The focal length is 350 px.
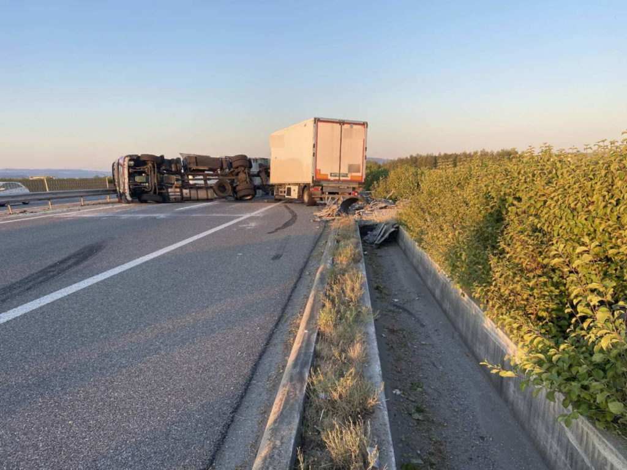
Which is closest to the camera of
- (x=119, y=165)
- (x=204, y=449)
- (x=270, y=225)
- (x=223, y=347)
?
(x=204, y=449)

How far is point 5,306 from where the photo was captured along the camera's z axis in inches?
175

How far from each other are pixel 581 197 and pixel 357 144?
13.1m

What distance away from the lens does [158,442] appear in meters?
2.29

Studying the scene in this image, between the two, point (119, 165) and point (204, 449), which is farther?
point (119, 165)

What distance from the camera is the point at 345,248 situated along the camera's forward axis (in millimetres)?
6965

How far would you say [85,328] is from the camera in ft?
12.8

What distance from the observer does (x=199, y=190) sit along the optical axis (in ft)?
65.0

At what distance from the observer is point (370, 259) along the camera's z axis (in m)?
8.38

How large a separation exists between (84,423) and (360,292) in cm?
321

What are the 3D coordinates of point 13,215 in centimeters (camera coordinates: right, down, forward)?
(-1156, -74, 1360)

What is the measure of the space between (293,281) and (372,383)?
3063mm

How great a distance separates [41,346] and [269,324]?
2.26m

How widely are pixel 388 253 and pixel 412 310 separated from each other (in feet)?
12.2

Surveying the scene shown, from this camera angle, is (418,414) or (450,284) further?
(450,284)

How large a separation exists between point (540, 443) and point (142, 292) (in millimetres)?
4789

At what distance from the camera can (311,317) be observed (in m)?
3.98

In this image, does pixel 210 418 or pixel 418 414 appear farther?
pixel 418 414

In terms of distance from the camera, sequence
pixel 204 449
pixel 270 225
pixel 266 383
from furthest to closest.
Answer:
pixel 270 225 > pixel 266 383 > pixel 204 449

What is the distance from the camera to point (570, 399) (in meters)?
1.98

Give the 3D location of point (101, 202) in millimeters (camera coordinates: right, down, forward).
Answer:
(-11891, -1802, 19766)

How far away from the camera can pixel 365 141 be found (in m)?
15.4

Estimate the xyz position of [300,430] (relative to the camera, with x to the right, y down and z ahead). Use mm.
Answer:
(-85, 1261, 2273)
